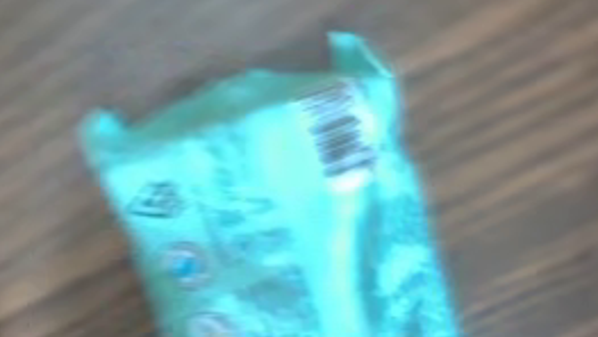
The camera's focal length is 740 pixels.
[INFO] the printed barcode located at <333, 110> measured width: 1.5 centimetres
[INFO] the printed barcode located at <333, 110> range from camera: 18.4 centimetres
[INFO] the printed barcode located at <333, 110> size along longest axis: 2.2 centimetres
